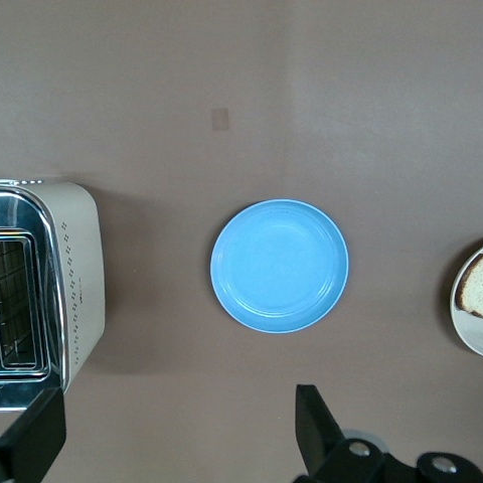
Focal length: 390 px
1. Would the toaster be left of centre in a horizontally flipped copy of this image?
no
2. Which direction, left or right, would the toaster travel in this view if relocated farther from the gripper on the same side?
left
